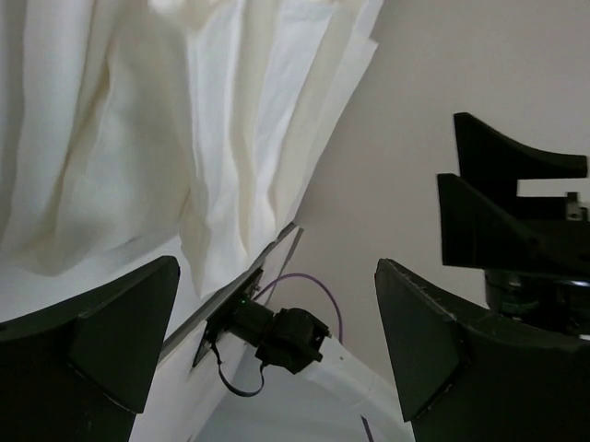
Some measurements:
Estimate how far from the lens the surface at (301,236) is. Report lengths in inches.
33.1 inches

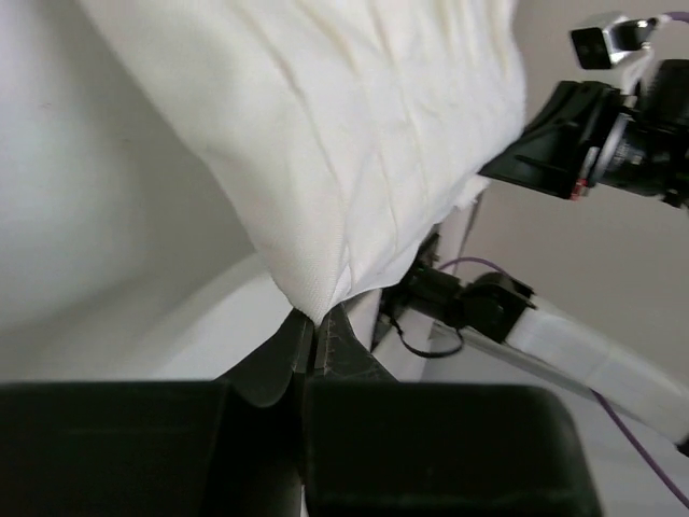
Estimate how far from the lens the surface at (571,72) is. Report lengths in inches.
24.4 inches

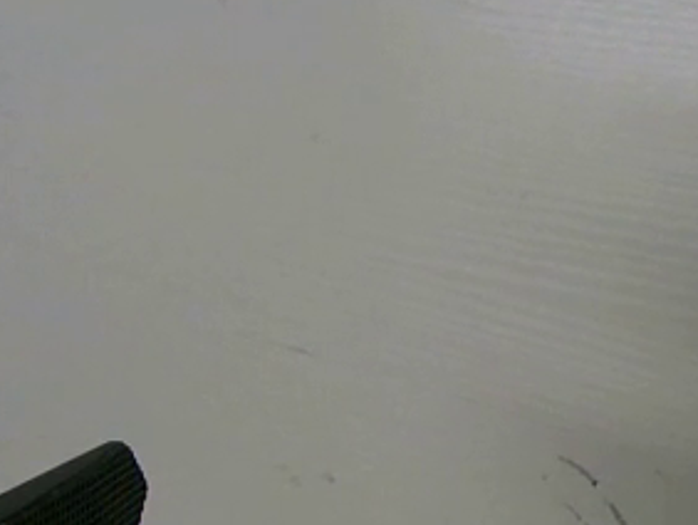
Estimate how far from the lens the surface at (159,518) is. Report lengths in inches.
16.8 inches

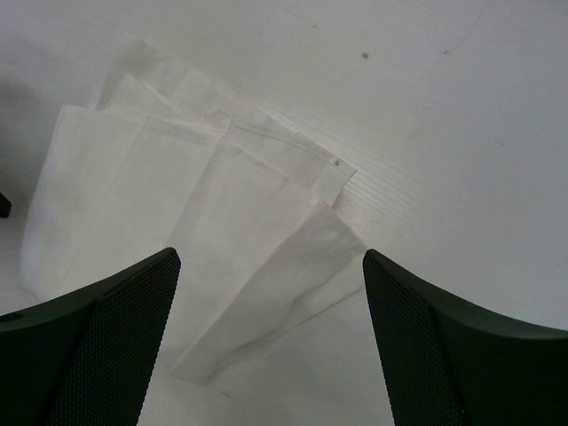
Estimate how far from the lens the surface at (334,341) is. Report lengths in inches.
11.5 inches

